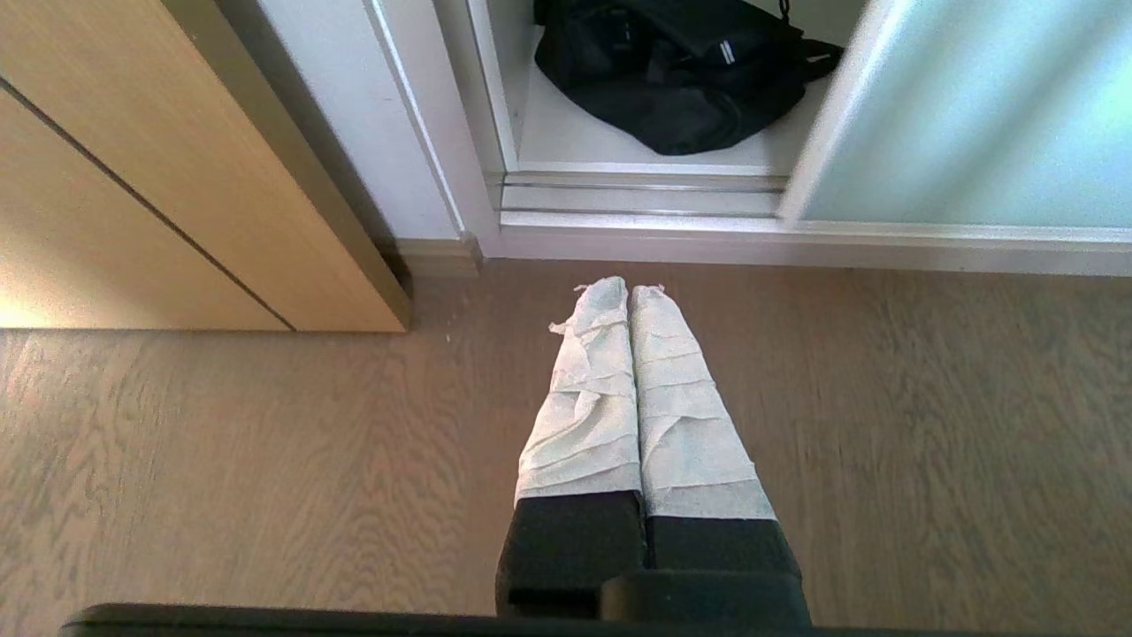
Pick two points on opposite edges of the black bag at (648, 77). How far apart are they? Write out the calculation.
True size ≈ 39.1 cm
Opposite edges: (547, 77), (820, 77)
Size in pixels = 820 - 547 = 273 px
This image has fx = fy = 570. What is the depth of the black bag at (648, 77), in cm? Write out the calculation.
Depth = focal length · true size / size in pixels = 570 · 39.1 / 273 = 81.6 cm
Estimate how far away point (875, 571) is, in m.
0.641
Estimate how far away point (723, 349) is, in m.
0.759
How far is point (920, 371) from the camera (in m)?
0.733
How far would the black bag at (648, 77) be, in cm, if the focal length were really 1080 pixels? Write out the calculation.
Depth = focal length · true size / size in pixels = 1080 · 39.1 / 273 = 154.7 cm
